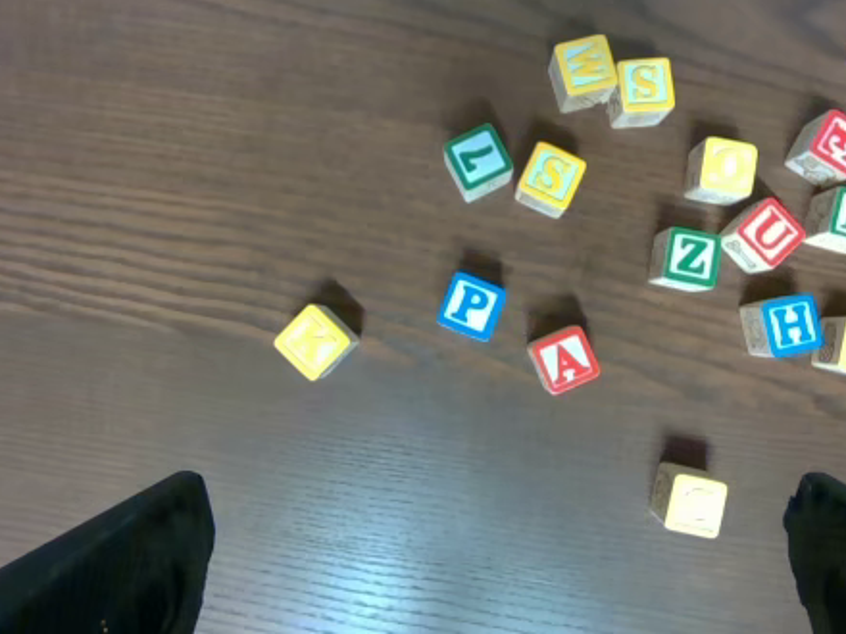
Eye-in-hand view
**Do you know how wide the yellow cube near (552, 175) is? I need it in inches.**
~1.2 inches

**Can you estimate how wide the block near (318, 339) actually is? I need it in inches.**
~1.3 inches

